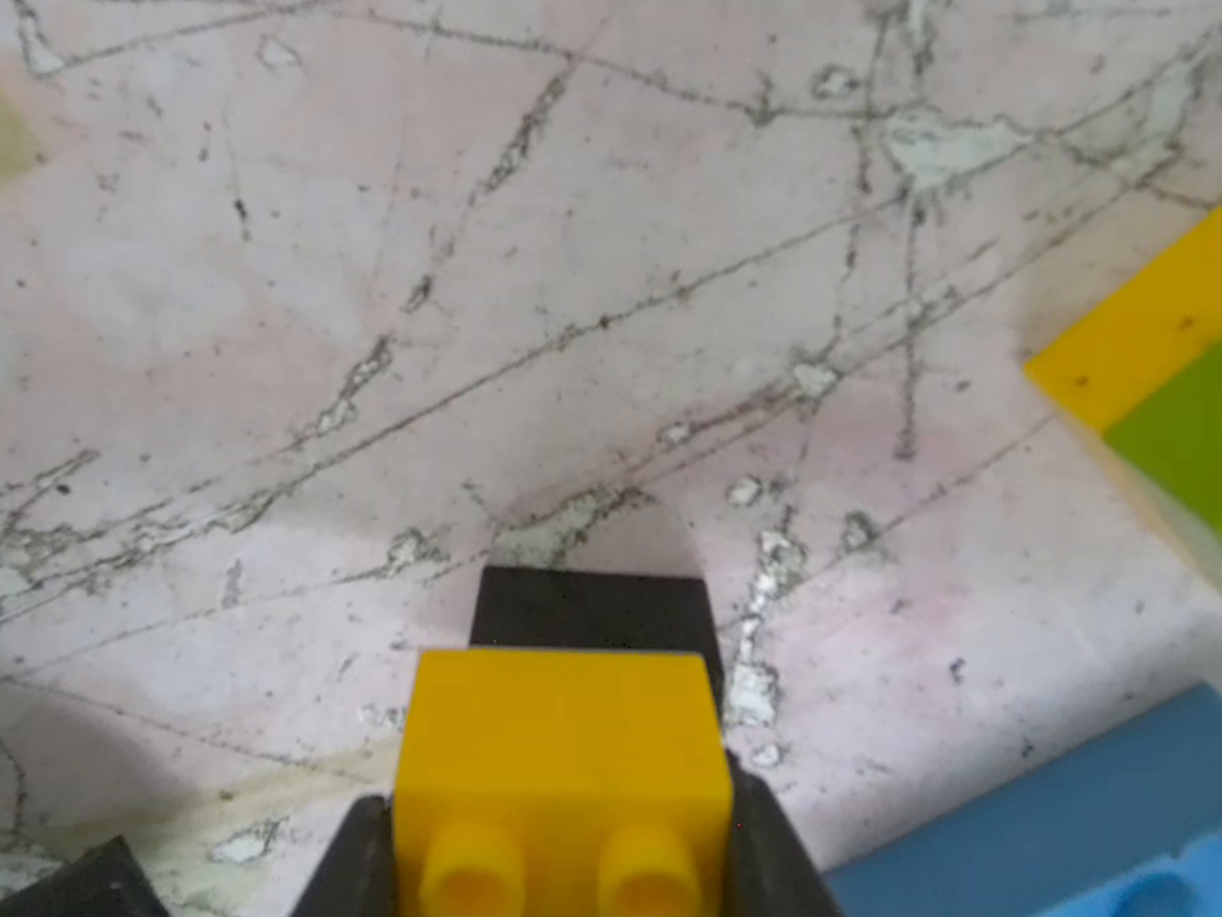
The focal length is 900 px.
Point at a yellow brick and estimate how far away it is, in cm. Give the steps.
Location: (561, 766)
Endpoints: (397, 860), (721, 868)
Apparent span = sqrt((721 - 397)**2 + (868 - 860)**2) = 324 px
Physical span ~ 3.0 cm
Depth = focal length * physical span / apparent span = 900 * 3.0 / 324 = 8.3 cm
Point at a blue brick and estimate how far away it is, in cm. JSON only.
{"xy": [1128, 911], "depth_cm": 11.3}
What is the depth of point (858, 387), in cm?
11.5
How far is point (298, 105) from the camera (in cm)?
10.9
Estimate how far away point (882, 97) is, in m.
0.10
